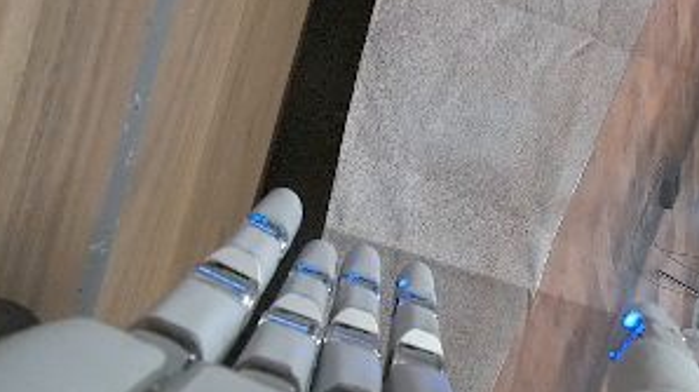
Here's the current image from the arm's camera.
Q: Estimate the camera's range to the surface at (592, 85). Report lengths in inches. Roughly is fine.
A: 18
Q: What's the distance to the surface at (428, 43) from the camera position? Report lengths in inches. Roughly is fine.
A: 18
Q: Camera distance of the surface at (528, 383)? Report lengths in inches. Roughly is fine.
A: 17
Q: Quick one: the surface at (92, 172) or the surface at (493, 156), which is farther out from the camera?
A: surface at (493, 156)
